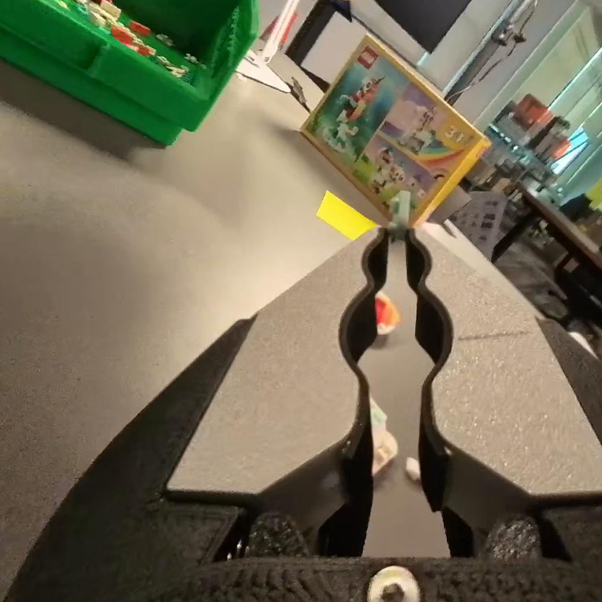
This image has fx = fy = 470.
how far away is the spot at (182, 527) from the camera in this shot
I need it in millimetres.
67
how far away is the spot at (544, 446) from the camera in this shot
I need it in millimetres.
65
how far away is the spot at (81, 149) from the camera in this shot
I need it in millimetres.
298
